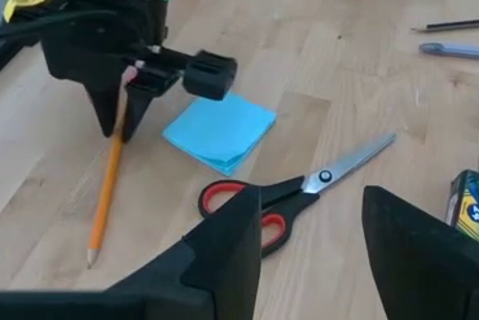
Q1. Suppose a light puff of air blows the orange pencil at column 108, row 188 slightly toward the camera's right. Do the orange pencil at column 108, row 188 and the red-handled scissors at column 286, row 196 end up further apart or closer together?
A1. closer together

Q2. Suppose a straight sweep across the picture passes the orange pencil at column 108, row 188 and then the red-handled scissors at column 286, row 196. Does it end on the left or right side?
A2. right

